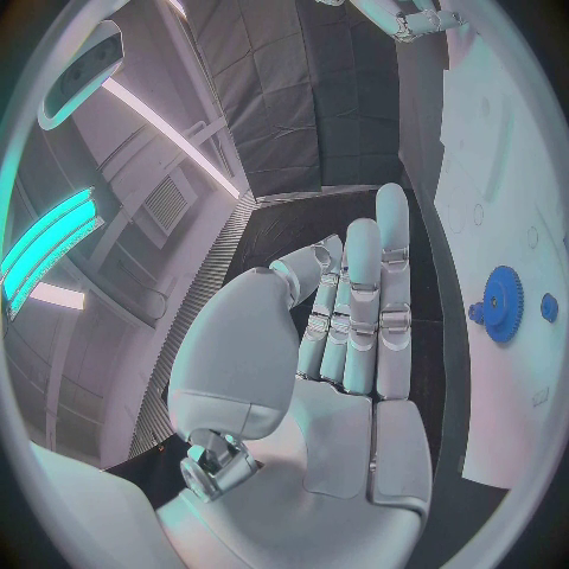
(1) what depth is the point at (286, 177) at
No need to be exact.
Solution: Maybe 117cm.
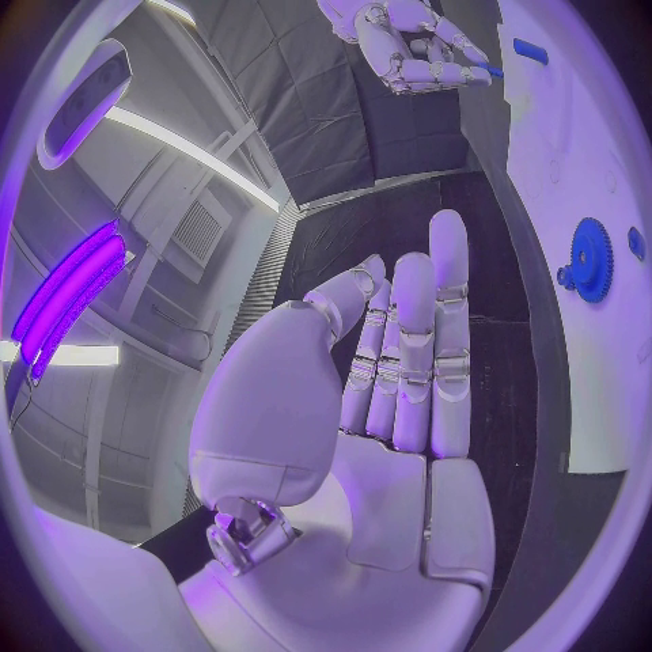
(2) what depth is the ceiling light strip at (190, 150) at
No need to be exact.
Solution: Maybe 85cm.
